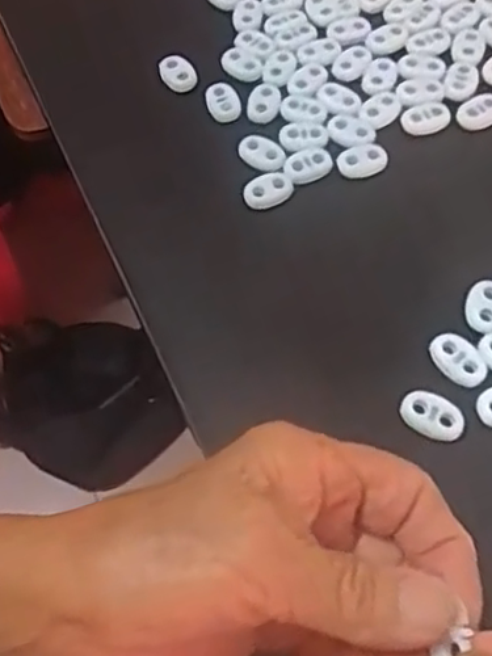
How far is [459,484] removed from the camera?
0.308 m

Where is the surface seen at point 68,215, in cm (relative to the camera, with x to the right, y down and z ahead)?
(-32.3, -20.4, 138.1)

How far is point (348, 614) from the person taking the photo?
22.4 centimetres

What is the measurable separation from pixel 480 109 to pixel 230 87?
0.382 ft

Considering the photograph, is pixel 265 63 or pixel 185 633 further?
pixel 265 63

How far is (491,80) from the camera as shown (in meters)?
0.381

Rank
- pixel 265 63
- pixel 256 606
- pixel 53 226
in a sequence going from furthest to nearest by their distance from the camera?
pixel 53 226 → pixel 265 63 → pixel 256 606

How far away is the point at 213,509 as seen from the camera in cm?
22.2

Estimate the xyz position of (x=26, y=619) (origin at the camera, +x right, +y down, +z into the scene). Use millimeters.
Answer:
(-65, 85, 234)

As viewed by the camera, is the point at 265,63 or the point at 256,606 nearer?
the point at 256,606

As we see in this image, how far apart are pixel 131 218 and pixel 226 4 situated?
133 millimetres

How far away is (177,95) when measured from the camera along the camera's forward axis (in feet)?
1.254

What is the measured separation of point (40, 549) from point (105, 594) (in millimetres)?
26

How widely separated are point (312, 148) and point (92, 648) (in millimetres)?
229

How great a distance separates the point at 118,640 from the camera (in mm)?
225

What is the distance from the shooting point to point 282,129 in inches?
14.35

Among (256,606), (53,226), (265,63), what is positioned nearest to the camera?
(256,606)

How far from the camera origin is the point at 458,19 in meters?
0.394

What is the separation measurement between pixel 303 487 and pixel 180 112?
0.711 ft

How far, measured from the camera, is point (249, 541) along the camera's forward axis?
0.714ft

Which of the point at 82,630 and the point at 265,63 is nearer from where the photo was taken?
the point at 82,630

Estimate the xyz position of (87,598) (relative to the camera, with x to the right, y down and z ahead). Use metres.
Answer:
(-0.045, 0.075, 0.224)

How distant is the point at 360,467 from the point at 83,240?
1.223 meters
